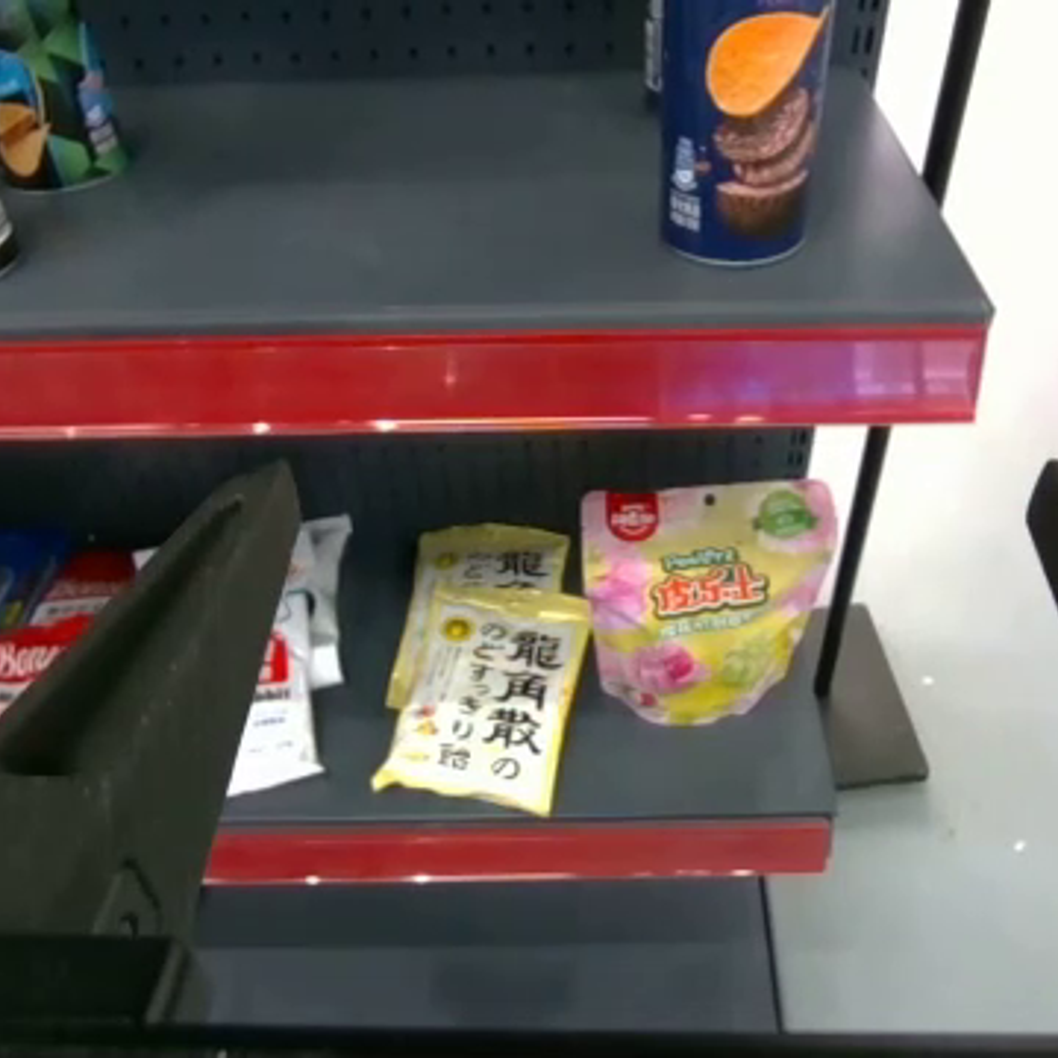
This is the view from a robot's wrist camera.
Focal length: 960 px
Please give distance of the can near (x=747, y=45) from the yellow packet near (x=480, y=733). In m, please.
0.514 m.

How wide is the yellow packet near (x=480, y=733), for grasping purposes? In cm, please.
12.0 cm.

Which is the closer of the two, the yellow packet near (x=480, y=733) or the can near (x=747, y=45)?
The can.

